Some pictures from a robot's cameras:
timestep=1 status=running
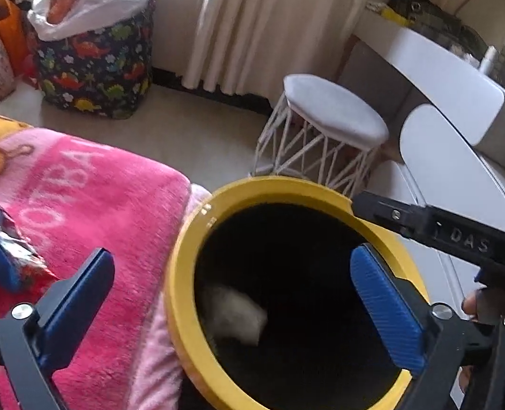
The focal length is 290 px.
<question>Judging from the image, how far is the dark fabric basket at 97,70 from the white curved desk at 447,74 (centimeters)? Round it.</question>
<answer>Close to 113 cm.</answer>
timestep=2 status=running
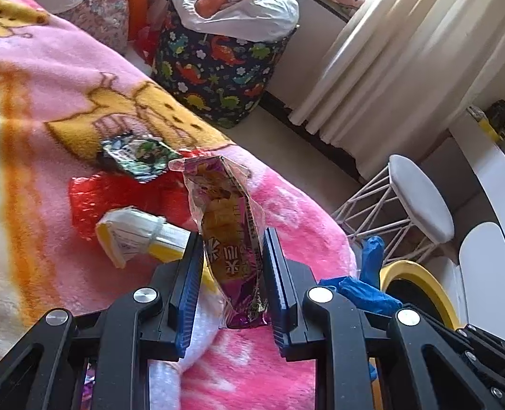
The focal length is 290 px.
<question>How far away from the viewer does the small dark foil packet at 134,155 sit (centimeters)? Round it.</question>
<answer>About 23 cm.</answer>
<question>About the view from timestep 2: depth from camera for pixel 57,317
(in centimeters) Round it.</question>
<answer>Looks like 6 cm.</answer>
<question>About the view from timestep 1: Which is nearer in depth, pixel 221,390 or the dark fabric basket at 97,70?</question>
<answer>Pixel 221,390 is closer to the camera.</answer>
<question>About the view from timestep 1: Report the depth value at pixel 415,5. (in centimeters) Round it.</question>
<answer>Its depth is about 87 cm.</answer>
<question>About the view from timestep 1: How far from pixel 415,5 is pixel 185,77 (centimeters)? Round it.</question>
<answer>Straight line: 108 cm.</answer>
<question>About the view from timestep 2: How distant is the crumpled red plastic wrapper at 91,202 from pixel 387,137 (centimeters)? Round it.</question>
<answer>Close to 137 cm.</answer>
